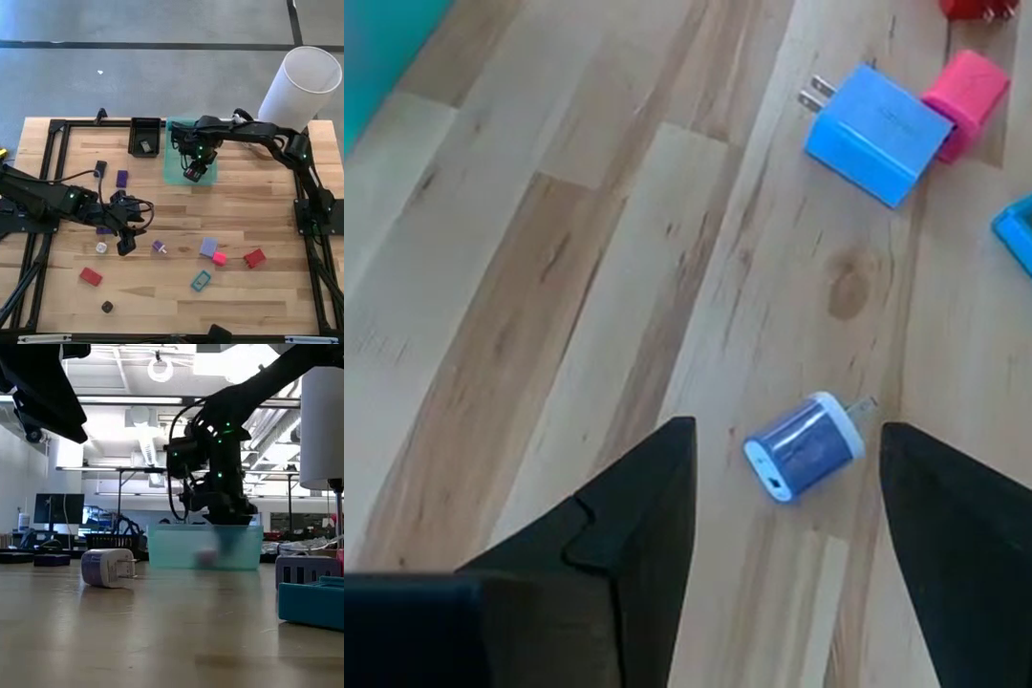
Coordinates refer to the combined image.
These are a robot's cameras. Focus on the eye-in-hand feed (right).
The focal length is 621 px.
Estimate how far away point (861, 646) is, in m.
0.232
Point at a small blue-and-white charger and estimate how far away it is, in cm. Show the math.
Pixel: (801, 447)
Opposite edges: (796, 409), (835, 469)
Size in pixels = √((835 - 796)² + (469 - 409)²) = 72 px
Physical size ≈ 2.6 cm
Distance = focal length · physical size / size in pixels = 621 · 2.6 / 72 = 22.4 cm
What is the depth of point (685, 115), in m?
0.305
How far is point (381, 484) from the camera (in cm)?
22.4
